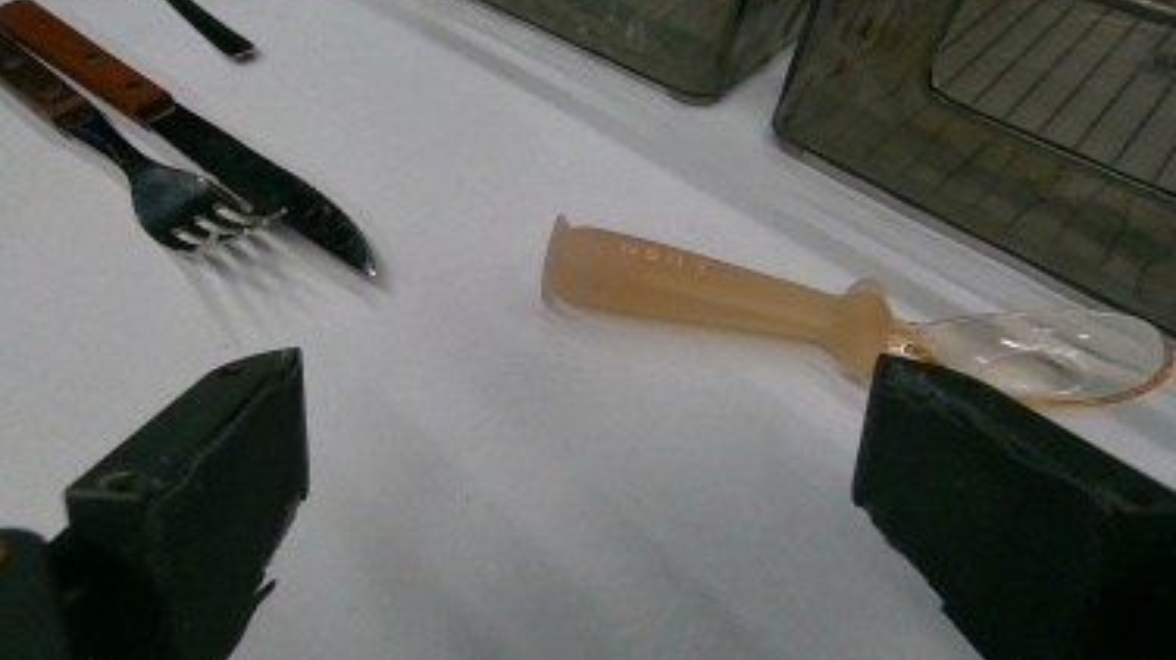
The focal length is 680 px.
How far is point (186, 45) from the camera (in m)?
0.247
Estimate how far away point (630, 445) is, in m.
0.142
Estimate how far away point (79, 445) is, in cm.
14.4
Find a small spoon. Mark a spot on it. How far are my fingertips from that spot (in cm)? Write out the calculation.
Where the fingertips would meet: at (566, 371), depth ≈ 11.2 cm
Small spoon: at (1061, 355), depth ≈ 15.2 cm
Forward = object depth - fingertip depth = 15.2 - 11.2 = 4.0 cm
Right of the fingertips ≈ 11.5 cm
Down from the fingertips ≈ -0.1 cm
Distance = √(forward² + right² + down²) = √(4.0² + 11.5² + (-0.1)²) = 12.2 cm
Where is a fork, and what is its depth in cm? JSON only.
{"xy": [192, 214], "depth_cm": 18.5}
